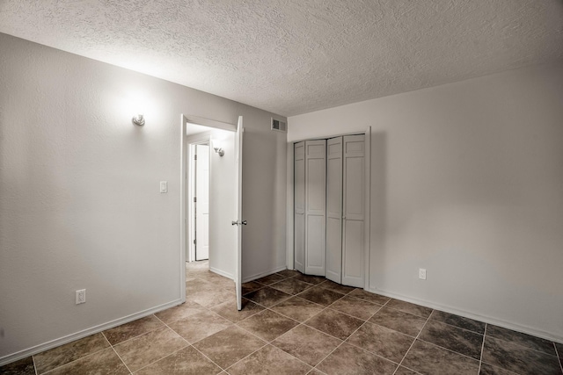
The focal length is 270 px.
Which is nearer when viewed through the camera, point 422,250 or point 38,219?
point 38,219

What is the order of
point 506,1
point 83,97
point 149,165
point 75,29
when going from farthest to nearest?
point 149,165 > point 83,97 > point 75,29 > point 506,1

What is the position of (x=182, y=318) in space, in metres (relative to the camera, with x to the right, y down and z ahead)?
(-1.01, 1.33, 2.77)

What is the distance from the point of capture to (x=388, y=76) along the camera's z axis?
282 cm

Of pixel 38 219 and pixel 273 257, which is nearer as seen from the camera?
pixel 38 219

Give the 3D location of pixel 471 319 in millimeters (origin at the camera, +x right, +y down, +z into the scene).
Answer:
(1936, 1347, 2785)

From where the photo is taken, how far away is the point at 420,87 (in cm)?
309

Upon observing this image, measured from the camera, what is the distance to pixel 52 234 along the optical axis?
225 cm

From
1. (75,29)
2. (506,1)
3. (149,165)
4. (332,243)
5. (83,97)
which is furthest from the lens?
(332,243)

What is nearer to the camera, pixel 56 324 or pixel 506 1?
pixel 506 1

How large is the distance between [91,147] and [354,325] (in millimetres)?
2960

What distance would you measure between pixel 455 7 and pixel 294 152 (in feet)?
9.38

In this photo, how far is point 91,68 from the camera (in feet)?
8.02

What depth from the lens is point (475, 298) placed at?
2789 millimetres

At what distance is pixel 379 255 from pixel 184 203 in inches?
96.9

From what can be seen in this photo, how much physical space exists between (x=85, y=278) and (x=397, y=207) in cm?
331

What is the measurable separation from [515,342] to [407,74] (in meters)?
2.63

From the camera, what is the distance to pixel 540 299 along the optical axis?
97.0 inches

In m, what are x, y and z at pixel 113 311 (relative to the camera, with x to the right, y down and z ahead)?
(-1.59, 1.17, 2.58)

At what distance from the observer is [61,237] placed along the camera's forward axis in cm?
229

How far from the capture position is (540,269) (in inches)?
97.0

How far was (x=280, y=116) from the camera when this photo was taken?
4.38 meters

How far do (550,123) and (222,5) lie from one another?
2.92m
